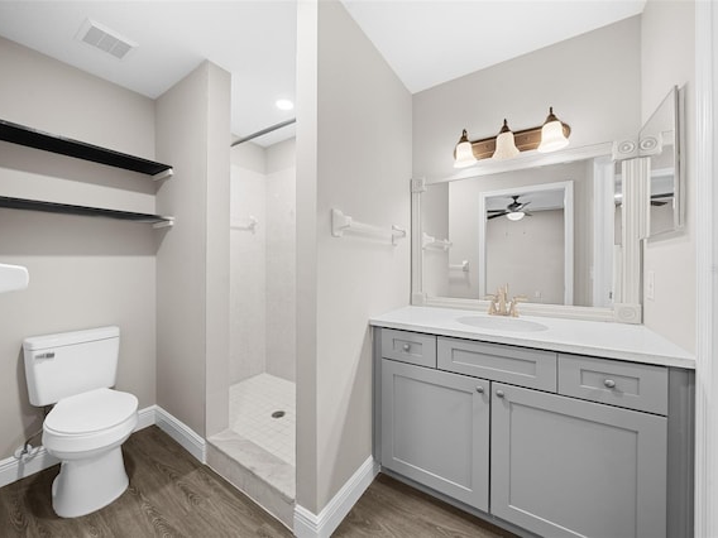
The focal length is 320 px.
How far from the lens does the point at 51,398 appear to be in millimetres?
1670

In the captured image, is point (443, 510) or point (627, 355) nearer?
point (627, 355)

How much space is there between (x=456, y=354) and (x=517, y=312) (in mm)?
604

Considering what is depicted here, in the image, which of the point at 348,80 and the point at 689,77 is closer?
the point at 689,77

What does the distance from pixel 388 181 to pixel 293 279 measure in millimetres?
1320

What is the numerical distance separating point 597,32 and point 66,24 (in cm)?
274

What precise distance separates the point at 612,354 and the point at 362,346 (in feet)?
3.38

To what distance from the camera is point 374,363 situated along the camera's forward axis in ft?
5.66

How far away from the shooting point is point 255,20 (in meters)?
1.60

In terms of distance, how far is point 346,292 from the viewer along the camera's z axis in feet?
5.03

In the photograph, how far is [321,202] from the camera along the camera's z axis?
4.49ft

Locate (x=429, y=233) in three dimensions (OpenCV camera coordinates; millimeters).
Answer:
(480, -248, 2197)

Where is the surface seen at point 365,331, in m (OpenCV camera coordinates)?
(0.03, 0.34, 1.71)

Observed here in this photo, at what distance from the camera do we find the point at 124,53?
1784mm

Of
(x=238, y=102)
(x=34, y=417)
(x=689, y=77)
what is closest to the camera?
(x=689, y=77)

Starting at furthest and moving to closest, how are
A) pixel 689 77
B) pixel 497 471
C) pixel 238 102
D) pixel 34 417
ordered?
1. pixel 238 102
2. pixel 34 417
3. pixel 497 471
4. pixel 689 77

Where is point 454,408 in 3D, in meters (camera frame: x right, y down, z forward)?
(0.44, 0.65, 1.48)

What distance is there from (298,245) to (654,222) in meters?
1.55

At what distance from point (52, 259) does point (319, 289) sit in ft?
5.55

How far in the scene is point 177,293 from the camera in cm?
207

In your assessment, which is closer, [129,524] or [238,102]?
[129,524]

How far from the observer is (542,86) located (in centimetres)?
184

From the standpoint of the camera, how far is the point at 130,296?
7.00 ft
